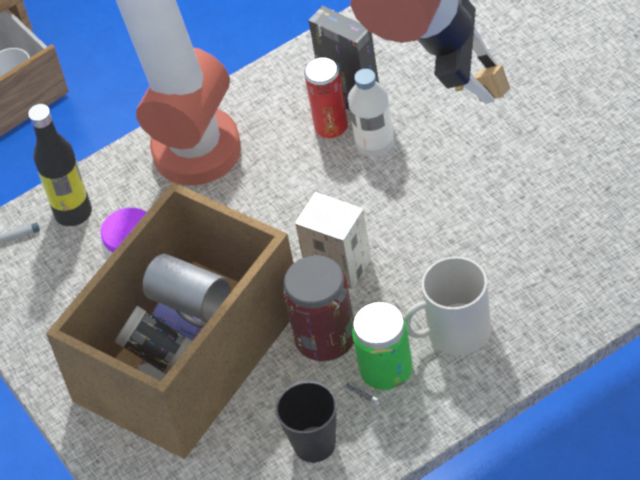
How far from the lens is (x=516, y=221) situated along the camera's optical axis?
3069mm

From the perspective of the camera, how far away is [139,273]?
9.730 ft

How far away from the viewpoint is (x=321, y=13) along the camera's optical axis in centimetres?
313.2

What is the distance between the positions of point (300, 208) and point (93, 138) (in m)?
1.425

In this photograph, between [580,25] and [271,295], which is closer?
[271,295]

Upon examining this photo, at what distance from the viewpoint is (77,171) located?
3097mm

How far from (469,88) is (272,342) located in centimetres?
48.9

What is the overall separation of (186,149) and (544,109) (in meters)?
0.553

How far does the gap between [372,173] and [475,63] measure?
26.7cm

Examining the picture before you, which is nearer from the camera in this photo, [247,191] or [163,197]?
[163,197]

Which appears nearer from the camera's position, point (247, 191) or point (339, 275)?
point (339, 275)

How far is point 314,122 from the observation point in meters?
3.194

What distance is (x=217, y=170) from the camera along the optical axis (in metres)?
3.169

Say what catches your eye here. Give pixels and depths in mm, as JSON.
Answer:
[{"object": "jar", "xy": [382, 346], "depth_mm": 2829}, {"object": "bottle", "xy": [59, 171], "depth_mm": 3064}]

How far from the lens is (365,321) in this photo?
2.848 metres

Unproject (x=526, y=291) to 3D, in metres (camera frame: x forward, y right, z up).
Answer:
(2.989, 0.297, -0.074)

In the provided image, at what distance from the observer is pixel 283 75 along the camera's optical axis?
330.3 cm

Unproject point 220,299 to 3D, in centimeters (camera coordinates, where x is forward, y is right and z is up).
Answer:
(289.0, -13.8, -8.3)
